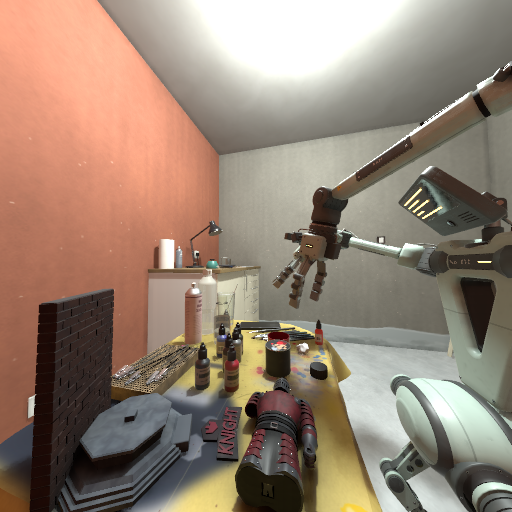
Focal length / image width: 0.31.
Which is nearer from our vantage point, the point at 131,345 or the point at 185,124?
the point at 131,345

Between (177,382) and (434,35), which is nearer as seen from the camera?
(177,382)

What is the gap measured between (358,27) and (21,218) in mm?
2205

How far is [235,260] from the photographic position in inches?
99.74

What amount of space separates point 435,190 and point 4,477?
911mm

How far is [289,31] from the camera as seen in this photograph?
1239 millimetres

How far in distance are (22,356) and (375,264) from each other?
2.728 meters

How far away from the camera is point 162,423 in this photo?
24.8 centimetres

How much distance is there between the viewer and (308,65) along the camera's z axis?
145.3 cm

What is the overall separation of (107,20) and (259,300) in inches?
102.87

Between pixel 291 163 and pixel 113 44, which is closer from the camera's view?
pixel 113 44

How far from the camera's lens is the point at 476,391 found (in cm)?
48.6

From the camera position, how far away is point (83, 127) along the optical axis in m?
1.009

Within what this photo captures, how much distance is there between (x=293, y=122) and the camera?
6.696 ft

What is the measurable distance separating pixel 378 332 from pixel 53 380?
2572 mm

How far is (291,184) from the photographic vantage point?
2378mm

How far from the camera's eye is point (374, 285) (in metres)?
2.099

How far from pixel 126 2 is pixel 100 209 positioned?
1.249 meters

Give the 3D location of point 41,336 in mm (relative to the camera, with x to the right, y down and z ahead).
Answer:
(-223, 84, 190)

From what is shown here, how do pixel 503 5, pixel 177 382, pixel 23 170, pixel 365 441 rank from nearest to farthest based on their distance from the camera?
pixel 177 382 < pixel 23 170 < pixel 365 441 < pixel 503 5

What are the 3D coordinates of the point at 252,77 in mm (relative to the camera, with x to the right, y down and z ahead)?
(-29, -1502, 1544)

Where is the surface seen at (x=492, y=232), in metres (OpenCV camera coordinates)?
(0.619, -0.062, 0.480)

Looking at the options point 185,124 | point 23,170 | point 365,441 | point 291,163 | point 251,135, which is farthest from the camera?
point 291,163
